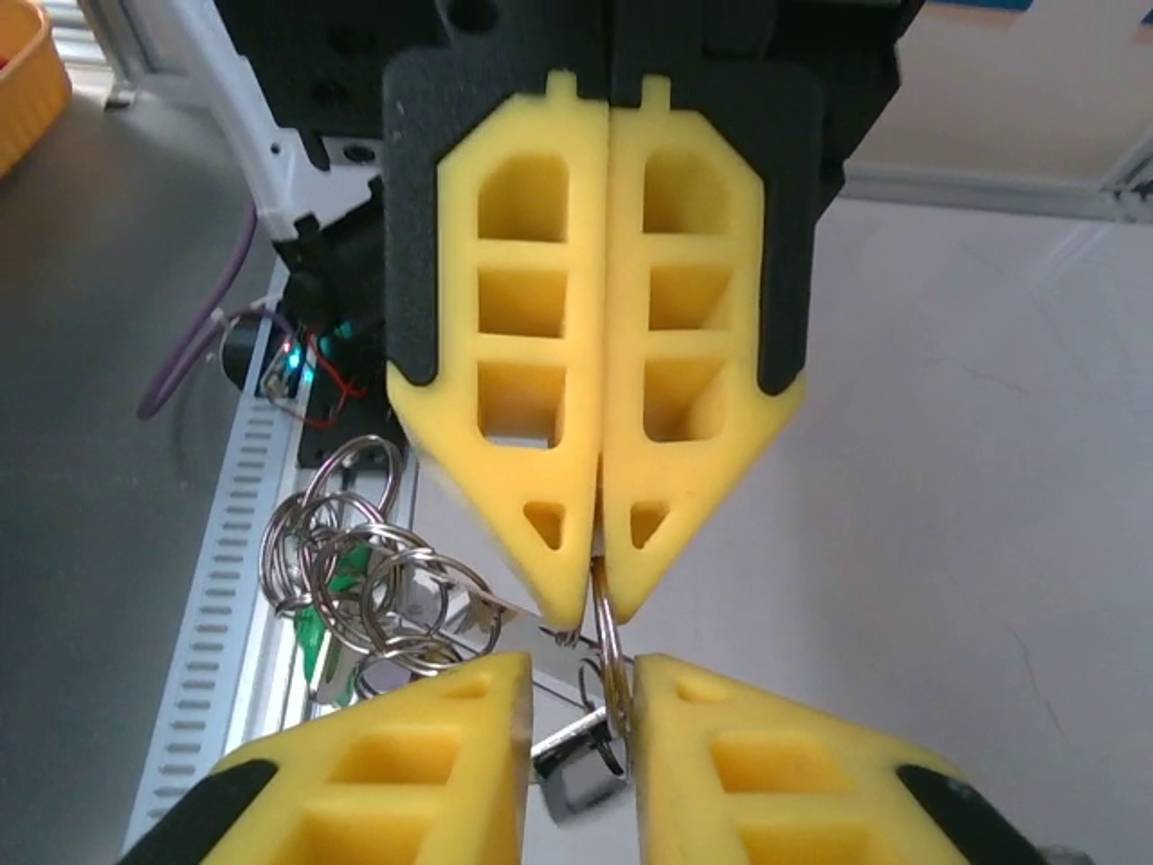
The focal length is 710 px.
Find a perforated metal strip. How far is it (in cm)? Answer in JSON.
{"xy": [199, 698], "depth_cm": 40.2}
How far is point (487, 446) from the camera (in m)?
0.084
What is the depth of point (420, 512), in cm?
46.9
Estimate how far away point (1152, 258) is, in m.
0.671
